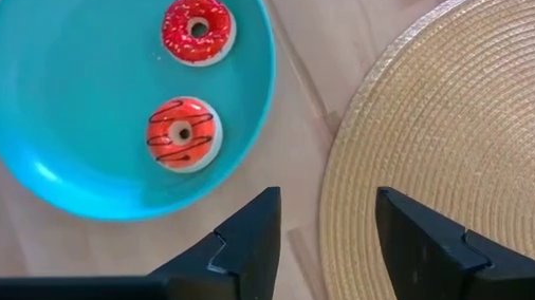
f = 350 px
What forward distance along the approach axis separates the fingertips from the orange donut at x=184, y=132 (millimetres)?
123 millimetres
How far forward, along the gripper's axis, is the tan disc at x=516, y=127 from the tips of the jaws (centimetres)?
12.9 centimetres
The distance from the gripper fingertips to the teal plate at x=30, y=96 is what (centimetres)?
24.8 centimetres
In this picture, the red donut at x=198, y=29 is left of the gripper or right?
Left
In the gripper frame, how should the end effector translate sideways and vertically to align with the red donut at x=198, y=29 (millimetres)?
84 millimetres left, 49 millimetres up
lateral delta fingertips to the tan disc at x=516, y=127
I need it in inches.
5.3 inches right
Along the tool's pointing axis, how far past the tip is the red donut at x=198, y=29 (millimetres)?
156 millimetres
